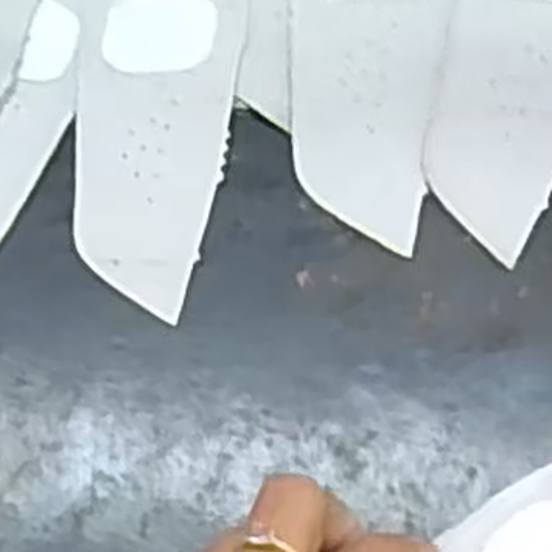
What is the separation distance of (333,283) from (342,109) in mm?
60

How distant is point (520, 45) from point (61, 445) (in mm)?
198

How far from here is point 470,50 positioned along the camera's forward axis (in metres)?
0.40

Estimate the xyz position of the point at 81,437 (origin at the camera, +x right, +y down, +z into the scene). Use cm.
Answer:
(-6.1, 5.1, 36.5)

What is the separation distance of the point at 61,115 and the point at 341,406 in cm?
14.0

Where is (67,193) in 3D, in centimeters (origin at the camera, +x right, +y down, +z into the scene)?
(-7.1, -2.8, 39.7)

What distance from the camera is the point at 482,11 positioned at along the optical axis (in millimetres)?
397

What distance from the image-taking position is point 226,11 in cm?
40.9

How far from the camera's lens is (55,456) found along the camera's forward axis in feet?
1.19

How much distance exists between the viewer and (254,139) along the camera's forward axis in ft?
1.31

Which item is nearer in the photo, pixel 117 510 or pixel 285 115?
pixel 117 510

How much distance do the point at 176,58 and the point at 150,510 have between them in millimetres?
156

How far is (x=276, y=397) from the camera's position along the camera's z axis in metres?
0.37

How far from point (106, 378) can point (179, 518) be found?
0.05 metres

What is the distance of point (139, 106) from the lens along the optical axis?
405mm

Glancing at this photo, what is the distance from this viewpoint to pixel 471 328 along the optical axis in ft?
1.24

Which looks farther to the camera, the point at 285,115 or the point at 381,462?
the point at 285,115

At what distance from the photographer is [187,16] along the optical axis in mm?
410

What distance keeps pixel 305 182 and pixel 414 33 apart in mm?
62

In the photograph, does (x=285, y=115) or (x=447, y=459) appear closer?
(x=447, y=459)

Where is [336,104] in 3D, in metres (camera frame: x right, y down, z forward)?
(0.020, -0.057, 0.397)
